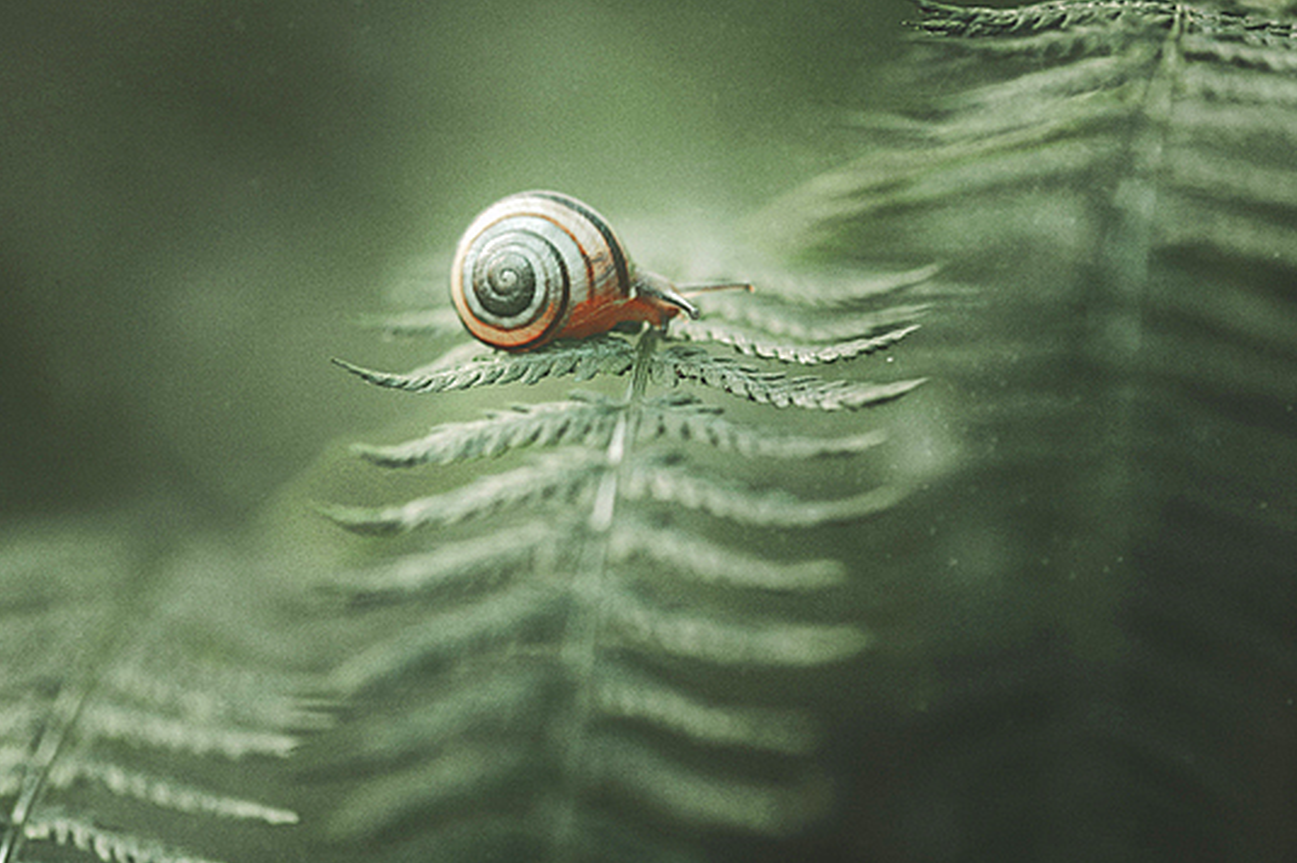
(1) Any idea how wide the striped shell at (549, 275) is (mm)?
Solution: 17 millimeters
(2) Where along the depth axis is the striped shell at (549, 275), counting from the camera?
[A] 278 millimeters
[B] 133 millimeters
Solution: [A] 278 millimeters
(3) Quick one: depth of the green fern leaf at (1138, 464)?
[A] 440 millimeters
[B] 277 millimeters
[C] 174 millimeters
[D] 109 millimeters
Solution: [B] 277 millimeters
